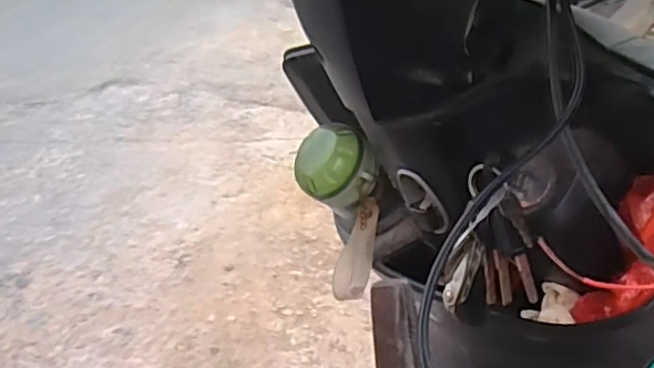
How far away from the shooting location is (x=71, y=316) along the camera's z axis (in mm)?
1593

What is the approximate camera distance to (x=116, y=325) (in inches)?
62.12

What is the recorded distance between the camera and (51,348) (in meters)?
1.492

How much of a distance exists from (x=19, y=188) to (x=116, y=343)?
102.4cm

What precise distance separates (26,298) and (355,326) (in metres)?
0.864

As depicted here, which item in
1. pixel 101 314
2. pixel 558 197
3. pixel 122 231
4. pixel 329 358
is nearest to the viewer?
pixel 558 197

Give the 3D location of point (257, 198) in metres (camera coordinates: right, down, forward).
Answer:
(-0.254, 0.055, 2.344)

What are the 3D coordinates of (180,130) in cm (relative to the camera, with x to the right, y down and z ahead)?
(-64.6, -23.6, 281.1)

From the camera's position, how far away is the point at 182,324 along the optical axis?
63.69 inches

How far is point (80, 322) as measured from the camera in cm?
157.8

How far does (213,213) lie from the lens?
2.074 m

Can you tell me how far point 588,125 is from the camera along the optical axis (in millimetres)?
422

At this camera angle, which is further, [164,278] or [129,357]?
[164,278]

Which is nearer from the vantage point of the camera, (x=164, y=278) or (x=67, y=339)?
(x=67, y=339)

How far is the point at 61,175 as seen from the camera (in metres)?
2.359

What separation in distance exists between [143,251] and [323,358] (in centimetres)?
76.1

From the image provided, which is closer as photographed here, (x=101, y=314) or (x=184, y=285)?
(x=101, y=314)

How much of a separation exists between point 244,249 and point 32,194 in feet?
2.700

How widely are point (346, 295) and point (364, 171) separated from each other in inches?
4.42

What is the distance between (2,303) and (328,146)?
142.6cm

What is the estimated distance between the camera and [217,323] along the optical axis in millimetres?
1609

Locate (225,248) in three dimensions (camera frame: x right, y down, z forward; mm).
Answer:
(-316, 202, 1993)

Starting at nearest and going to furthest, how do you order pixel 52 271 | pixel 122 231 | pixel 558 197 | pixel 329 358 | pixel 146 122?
pixel 558 197 < pixel 329 358 < pixel 52 271 < pixel 122 231 < pixel 146 122
